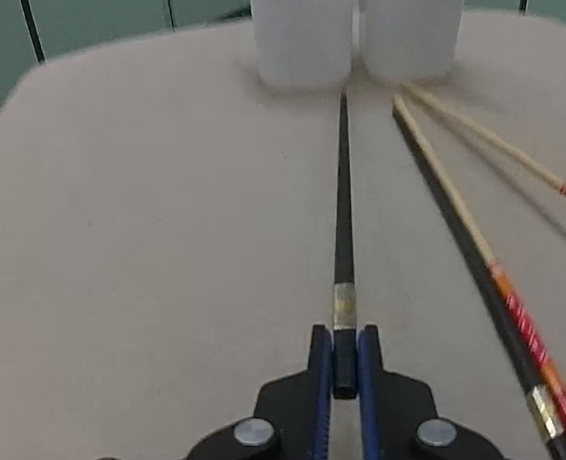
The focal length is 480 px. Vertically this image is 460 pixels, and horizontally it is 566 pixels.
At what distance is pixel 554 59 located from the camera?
34.3 cm

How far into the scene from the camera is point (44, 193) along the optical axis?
0.266 metres

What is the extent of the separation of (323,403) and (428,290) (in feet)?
0.374

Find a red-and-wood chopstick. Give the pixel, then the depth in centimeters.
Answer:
[528,339], 16.2 centimeters

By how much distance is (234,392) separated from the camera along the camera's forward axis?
166mm

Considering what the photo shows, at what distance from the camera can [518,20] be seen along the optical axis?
1.358 ft

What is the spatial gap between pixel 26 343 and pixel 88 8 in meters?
1.491

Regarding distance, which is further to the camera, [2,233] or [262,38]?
[262,38]

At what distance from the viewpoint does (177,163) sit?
271 millimetres

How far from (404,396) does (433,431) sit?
0.63 inches

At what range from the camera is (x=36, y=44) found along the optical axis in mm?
1307

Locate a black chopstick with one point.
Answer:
[343,214]

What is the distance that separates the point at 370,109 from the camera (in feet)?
0.965

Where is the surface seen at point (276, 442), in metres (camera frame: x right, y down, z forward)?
(-0.002, 0.036, 0.076)

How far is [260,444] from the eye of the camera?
76 mm

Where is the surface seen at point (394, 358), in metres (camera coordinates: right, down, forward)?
(0.040, 0.048, 0.169)

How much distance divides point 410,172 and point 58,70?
346 mm

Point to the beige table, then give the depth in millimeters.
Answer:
(109, 261), 220 millimeters

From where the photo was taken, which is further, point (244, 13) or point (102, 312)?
point (244, 13)

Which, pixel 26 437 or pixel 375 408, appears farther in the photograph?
pixel 26 437
